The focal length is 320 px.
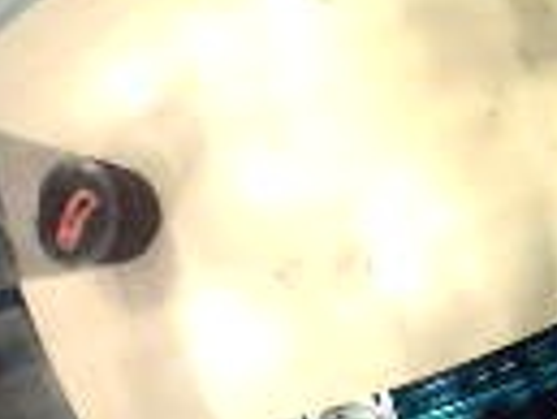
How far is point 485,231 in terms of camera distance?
353 mm

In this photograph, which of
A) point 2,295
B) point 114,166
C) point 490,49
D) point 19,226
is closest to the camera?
point 19,226

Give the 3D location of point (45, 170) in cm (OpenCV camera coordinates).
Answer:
(-16.6, -3.8, 20.9)

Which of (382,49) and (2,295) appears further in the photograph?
(2,295)

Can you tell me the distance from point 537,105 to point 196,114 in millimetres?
437

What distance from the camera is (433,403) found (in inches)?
15.06

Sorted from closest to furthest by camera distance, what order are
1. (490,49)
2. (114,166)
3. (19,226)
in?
(19,226) → (114,166) → (490,49)

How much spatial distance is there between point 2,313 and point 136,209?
5.051 feet

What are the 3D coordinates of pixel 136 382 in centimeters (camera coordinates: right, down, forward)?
(-19.6, 22.2, 36.7)

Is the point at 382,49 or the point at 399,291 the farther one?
the point at 382,49

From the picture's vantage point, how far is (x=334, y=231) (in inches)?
14.49

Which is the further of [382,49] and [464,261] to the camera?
[382,49]

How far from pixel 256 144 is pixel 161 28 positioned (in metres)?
0.22

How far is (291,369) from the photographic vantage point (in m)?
0.35

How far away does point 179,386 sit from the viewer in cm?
36.2

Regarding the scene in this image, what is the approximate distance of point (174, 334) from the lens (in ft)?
1.21

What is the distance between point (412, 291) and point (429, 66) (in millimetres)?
277

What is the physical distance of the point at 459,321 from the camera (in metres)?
0.34

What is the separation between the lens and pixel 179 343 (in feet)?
1.21

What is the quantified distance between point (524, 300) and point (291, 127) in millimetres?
359

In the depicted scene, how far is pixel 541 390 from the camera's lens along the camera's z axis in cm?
36.3

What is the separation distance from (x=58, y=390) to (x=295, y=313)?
1458 millimetres

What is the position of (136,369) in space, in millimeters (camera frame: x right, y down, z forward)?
(-194, 202, 369)
